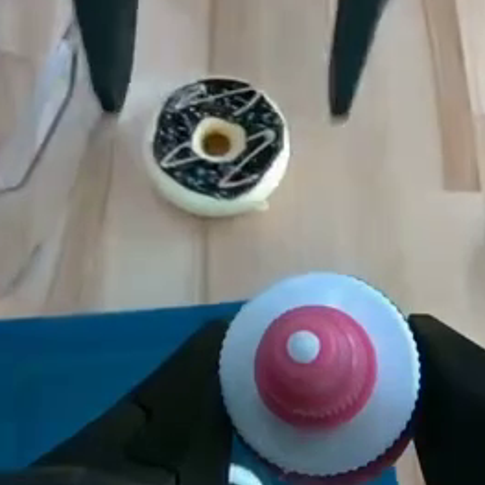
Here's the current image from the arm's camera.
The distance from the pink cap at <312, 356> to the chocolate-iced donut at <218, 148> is 10.6 inches.
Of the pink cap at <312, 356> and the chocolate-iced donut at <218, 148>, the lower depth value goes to the pink cap.
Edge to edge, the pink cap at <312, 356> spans 0.6 inches.
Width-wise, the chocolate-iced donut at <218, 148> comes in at 3.0 inches.
